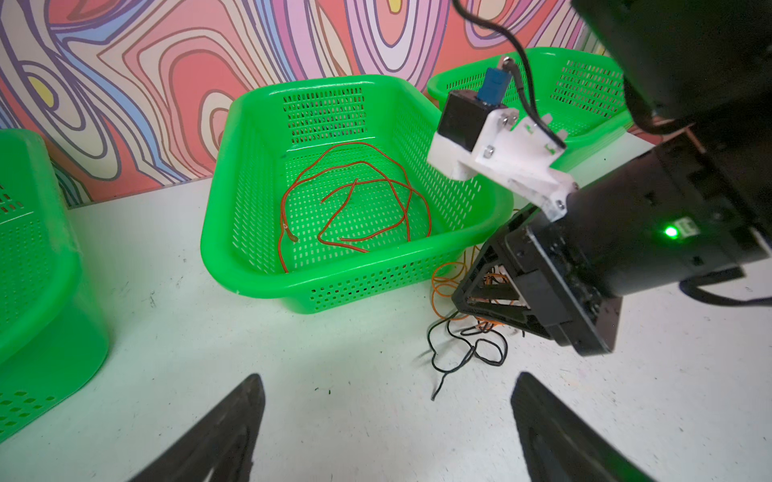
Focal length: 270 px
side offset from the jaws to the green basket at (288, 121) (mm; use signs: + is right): -162
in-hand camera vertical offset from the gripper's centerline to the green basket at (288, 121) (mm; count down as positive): -47
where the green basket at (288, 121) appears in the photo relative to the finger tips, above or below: above
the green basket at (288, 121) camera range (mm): 440
